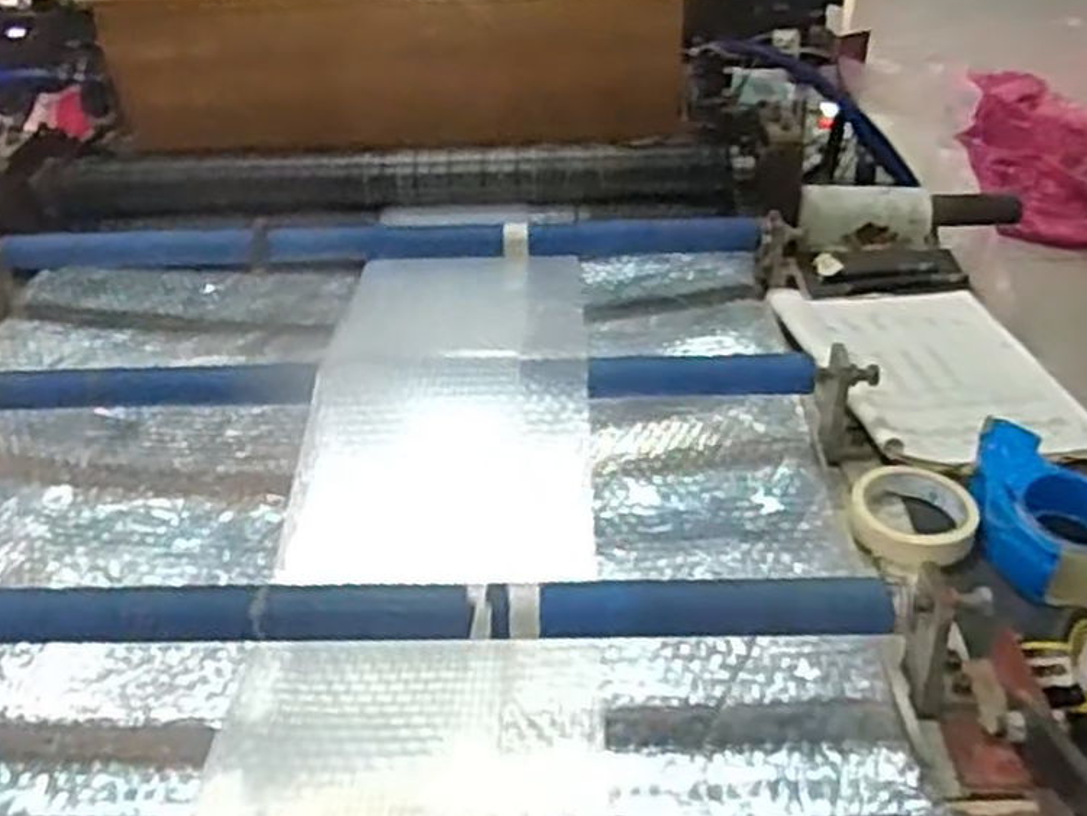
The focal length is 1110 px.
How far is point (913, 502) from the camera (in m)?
0.877
